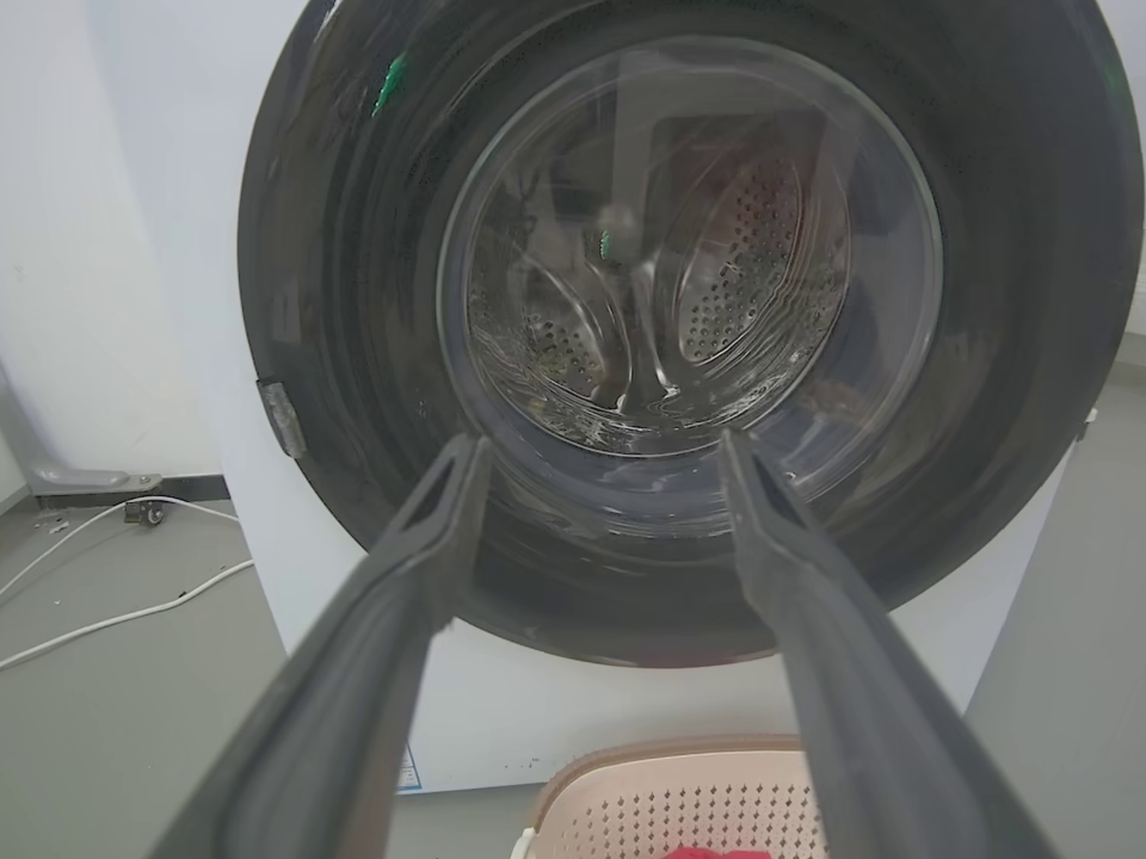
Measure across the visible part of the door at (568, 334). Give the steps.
Actual span ≈ 49.1 cm
Opposite edges: (247, 334), (1121, 334)
Apparent span = 1121 − 247 = 874 px
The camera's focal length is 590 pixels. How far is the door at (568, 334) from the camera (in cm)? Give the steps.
Distance from the camera = focal length × actual span ÷ apparent span = 590 × 49.1 ÷ 874 = 33.1 cm
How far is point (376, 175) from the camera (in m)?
0.297
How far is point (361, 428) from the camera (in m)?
0.351
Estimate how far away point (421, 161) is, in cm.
30.2
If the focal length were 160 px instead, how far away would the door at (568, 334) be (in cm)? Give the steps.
Distance from the camera = focal length × actual span ÷ apparent span = 160 × 49.1 ÷ 874 = 9.0 cm
